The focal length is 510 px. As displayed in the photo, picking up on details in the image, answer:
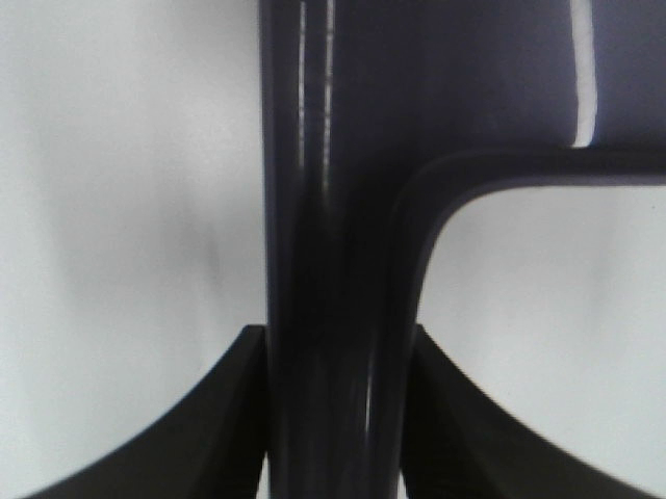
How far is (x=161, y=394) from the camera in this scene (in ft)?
0.558

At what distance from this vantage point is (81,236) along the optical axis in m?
0.151

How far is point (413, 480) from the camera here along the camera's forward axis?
0.335 feet

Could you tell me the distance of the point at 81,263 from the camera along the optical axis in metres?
0.154

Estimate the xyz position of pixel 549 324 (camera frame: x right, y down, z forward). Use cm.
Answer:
(7.3, 3.3, 17.3)

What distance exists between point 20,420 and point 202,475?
0.455ft

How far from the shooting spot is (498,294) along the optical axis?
6.62 inches

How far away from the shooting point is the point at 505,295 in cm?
16.8

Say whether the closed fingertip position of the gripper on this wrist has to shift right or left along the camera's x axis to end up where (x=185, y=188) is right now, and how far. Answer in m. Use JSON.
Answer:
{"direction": "left", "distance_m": 0.042}

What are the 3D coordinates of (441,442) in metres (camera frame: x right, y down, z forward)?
(0.018, 0.034, 0.082)

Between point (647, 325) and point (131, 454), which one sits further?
point (647, 325)

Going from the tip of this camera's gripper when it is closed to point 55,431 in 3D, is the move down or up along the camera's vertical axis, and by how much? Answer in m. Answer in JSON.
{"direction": "down", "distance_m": 0.036}

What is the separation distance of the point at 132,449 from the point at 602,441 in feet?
0.587

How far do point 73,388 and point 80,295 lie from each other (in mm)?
33

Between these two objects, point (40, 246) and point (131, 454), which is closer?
point (131, 454)

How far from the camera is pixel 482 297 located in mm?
168

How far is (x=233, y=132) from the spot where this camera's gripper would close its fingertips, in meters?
0.069

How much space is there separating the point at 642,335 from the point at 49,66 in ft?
0.658

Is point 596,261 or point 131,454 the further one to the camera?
point 596,261

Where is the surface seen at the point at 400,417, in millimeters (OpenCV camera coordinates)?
(15, 41, 112)

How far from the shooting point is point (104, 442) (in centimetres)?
17.3

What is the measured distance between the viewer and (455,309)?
16.8cm

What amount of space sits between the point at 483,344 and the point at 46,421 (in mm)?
146

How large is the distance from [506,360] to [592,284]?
1.48 inches

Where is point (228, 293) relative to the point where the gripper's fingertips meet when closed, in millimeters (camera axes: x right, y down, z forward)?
(-32, -11, 39)
